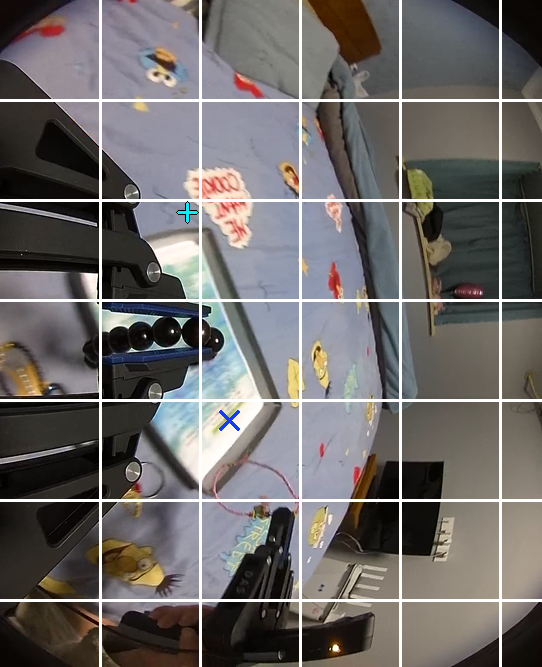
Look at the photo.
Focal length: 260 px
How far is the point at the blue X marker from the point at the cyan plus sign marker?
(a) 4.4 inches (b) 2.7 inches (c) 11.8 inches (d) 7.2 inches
(c) 11.8 inches

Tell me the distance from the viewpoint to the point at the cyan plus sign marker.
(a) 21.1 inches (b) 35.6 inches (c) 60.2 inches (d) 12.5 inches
(d) 12.5 inches

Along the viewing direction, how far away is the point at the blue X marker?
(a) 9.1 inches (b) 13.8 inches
(b) 13.8 inches

